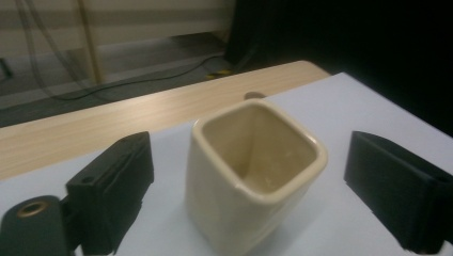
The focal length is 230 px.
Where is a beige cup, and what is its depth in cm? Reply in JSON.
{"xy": [259, 157], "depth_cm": 23.3}
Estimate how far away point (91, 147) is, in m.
0.284
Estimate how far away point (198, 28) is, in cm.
159.1
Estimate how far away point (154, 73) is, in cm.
157.2
